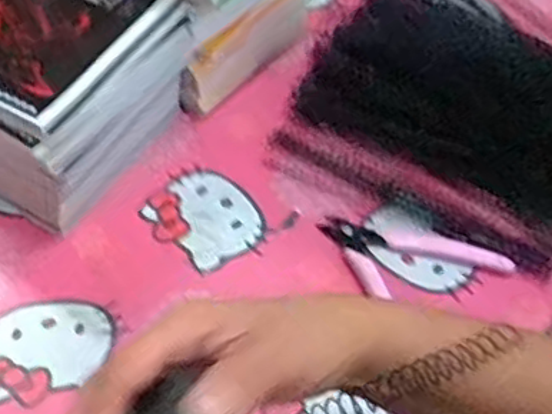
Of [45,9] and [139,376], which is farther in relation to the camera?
[45,9]

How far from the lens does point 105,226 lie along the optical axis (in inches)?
21.88

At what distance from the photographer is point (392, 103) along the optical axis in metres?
0.626

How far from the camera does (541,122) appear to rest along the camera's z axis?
2.027 ft

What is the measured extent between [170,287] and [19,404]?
0.124 m

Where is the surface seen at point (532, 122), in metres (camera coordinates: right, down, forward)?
(0.183, -0.061, 0.617)

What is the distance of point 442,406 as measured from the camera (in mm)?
364

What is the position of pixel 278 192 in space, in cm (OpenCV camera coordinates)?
(0.1, -1.1, 59.2)

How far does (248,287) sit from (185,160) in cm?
12.0

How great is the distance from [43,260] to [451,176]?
0.303 m

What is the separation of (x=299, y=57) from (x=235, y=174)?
0.116 metres

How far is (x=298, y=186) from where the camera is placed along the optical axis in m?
0.596

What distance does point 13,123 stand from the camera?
459 millimetres

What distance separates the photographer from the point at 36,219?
1.800 feet

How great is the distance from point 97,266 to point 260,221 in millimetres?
120

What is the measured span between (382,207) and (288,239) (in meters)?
0.074

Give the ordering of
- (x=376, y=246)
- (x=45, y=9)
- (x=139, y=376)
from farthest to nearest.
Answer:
(x=376, y=246) → (x=45, y=9) → (x=139, y=376)

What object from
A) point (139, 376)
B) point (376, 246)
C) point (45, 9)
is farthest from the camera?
point (376, 246)

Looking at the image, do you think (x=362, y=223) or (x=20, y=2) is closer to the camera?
(x=20, y=2)

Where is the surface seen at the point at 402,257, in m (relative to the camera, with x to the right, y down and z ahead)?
(0.085, 0.035, 0.571)

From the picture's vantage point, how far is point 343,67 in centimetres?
63.3

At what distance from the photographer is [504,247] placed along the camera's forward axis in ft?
1.897

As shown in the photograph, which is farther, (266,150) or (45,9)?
(266,150)
